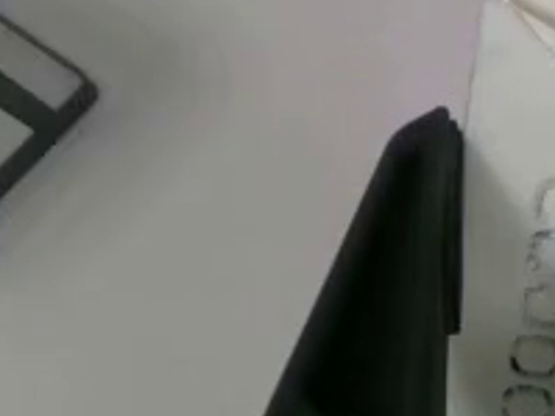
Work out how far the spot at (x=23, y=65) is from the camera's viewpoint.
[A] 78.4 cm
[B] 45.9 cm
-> [B] 45.9 cm
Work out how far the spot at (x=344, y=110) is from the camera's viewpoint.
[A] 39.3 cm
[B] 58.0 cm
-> [A] 39.3 cm
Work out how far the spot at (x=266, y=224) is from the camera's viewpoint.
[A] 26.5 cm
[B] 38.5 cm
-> [B] 38.5 cm
